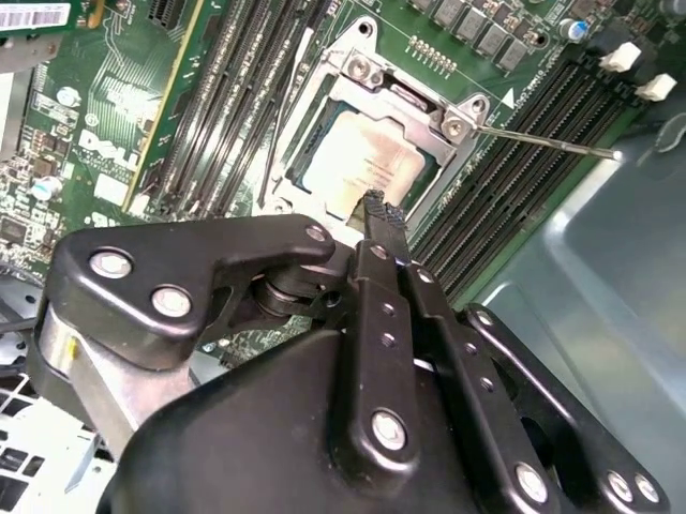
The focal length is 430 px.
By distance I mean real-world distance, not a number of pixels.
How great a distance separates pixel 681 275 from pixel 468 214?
0.277ft

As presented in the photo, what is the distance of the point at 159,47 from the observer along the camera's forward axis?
165 mm

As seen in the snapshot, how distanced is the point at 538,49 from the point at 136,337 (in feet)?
0.579

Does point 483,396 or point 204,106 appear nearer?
point 483,396

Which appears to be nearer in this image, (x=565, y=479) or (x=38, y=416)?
(x=565, y=479)

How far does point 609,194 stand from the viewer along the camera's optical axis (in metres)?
0.183

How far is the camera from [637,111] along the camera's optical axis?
0.585ft

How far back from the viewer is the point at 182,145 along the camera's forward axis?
0.591ft

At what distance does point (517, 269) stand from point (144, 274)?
18.4cm

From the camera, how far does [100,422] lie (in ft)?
0.225

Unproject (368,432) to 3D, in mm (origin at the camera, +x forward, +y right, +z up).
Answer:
(60, 4, -25)

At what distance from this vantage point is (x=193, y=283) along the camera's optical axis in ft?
0.250

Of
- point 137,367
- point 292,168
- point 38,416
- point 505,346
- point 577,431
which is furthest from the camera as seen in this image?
point 38,416

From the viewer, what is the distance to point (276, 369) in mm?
72

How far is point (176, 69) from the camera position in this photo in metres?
0.139

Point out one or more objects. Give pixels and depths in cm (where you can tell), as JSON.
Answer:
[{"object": "thin socket lever", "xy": [547, 140]}, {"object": "cpu", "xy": [362, 162], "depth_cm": 18.2}]

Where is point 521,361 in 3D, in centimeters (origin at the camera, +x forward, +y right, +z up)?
(10.7, 4.5, -2.7)

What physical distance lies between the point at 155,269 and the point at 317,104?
120mm
